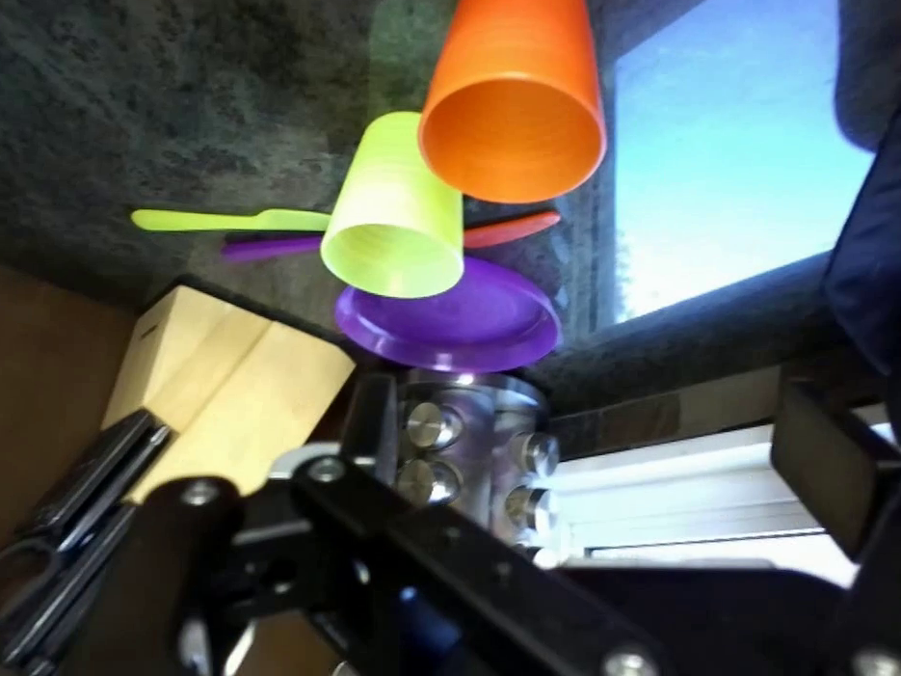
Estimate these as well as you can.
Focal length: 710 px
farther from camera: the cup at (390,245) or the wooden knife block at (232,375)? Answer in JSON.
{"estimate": "wooden knife block"}
